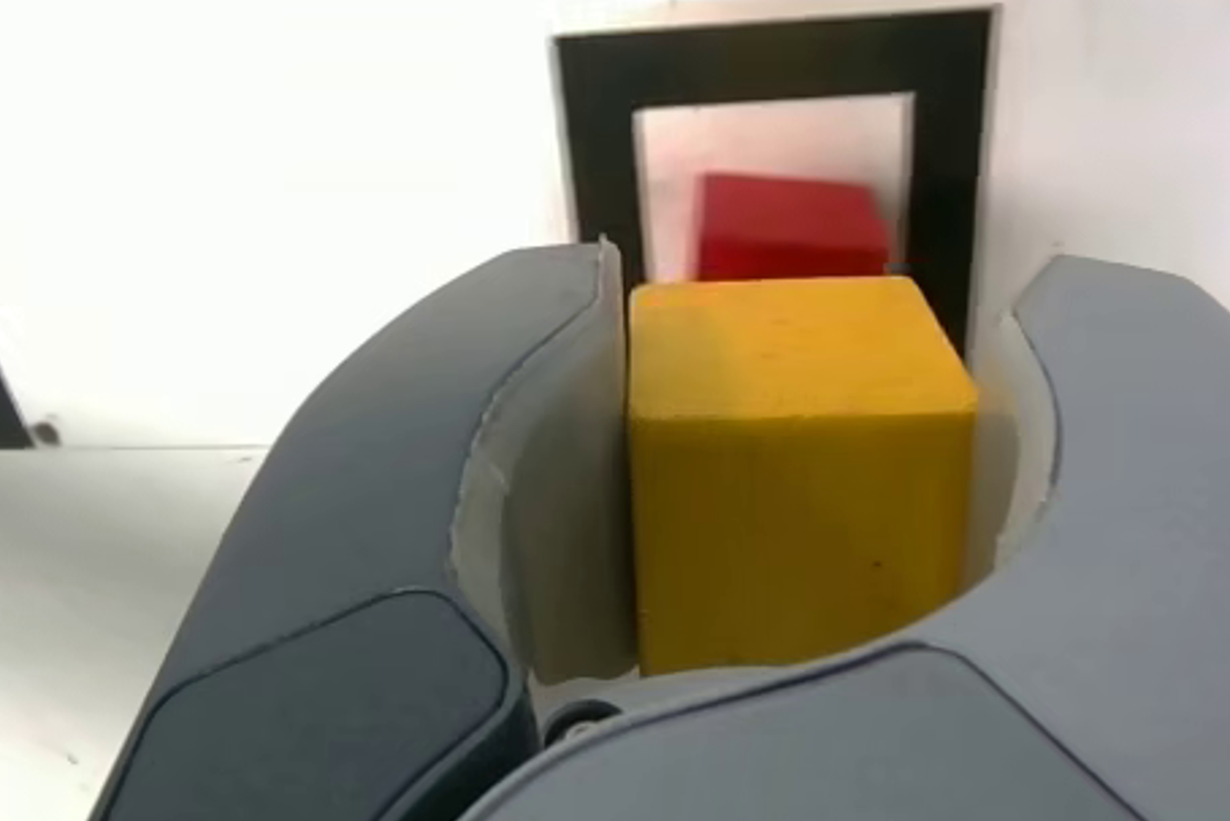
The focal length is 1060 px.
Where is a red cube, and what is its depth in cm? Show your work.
Position in the image: (759, 226)
Opposite edges: (697, 227), (881, 227)
Span in the image = 881 − 697 = 184 px
True span ≈ 4.1 cm
Depth = focal length × true span ÷ span in the image = 1060 × 4.1 ÷ 184 = 23.6 cm
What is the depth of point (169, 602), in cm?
33.9
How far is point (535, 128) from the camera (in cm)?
24.9
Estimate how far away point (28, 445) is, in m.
0.31
